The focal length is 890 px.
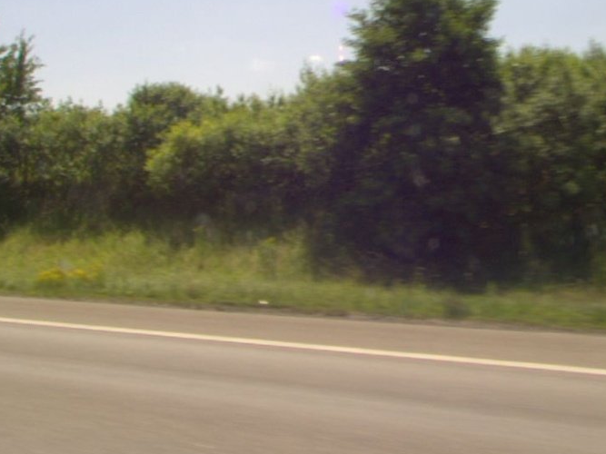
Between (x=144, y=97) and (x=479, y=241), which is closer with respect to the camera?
(x=479, y=241)

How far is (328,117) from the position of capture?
2329 cm

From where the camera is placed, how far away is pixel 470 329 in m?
12.6

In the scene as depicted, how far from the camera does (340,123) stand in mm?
22415

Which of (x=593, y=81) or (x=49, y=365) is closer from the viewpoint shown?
(x=49, y=365)

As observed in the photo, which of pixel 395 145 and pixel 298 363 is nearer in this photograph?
pixel 298 363

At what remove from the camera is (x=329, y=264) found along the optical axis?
21718 mm

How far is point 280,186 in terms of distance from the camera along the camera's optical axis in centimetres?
2932

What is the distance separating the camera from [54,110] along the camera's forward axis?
3174cm

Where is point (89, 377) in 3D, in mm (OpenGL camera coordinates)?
(-2035, -1381, -8662)

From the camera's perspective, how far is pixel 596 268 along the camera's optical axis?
18.3 m

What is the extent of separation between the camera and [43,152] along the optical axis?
30.6 meters

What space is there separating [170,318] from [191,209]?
15.2m

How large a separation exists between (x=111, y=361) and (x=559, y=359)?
478 cm

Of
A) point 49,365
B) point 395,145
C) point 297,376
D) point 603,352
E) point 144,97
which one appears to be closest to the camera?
point 297,376

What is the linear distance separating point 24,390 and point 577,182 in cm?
1417

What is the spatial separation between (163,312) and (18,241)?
1672 centimetres

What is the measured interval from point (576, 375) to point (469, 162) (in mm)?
11546

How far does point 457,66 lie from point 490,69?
0.95 metres

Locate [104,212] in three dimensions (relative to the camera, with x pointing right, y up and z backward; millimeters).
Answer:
(-6686, 461, -30363)

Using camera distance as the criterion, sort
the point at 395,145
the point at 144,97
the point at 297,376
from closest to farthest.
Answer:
the point at 297,376, the point at 395,145, the point at 144,97

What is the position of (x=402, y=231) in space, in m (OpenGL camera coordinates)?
(2.30, -0.11, -20.46)

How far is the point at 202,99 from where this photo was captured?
3000cm
